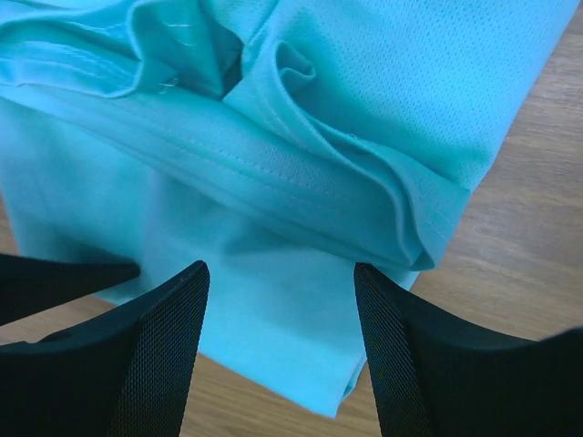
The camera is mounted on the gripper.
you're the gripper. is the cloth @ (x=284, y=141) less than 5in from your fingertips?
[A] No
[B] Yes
B
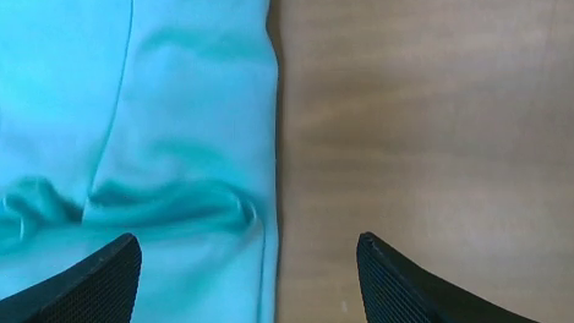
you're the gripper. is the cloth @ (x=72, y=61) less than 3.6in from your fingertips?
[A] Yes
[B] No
B
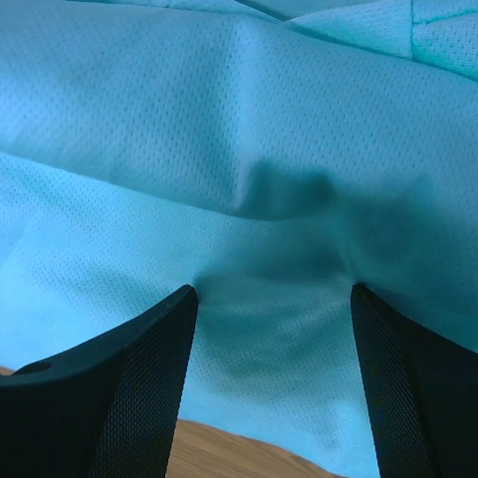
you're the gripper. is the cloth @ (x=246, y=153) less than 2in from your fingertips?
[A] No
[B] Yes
A
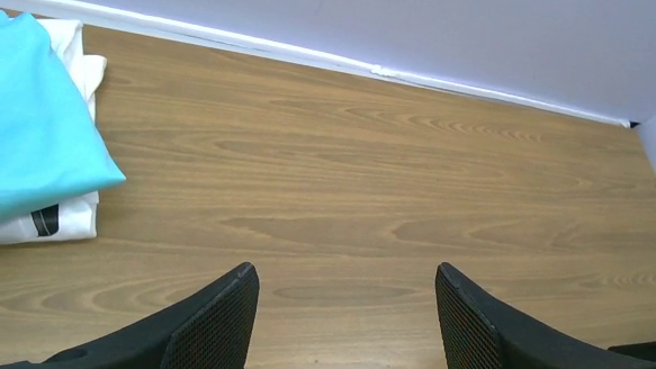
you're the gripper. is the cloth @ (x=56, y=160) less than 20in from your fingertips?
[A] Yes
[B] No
A
